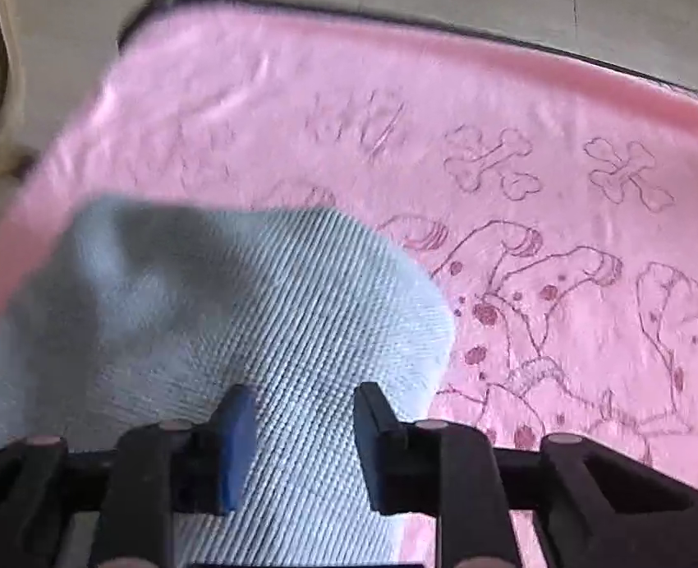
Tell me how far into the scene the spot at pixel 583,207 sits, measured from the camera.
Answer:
~376 mm.
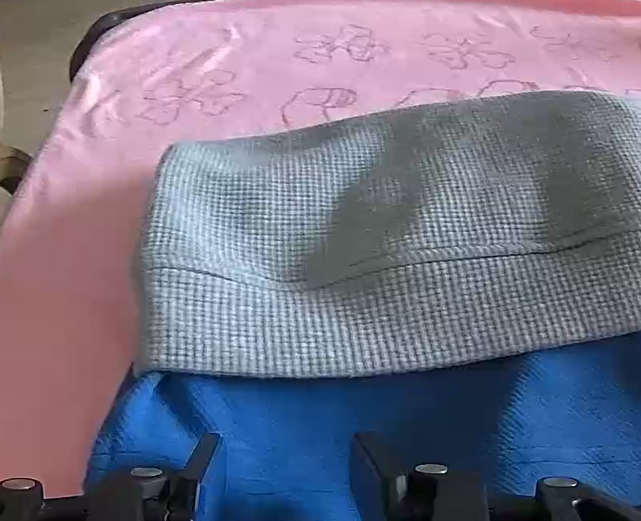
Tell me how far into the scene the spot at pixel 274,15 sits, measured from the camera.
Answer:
~455 mm.
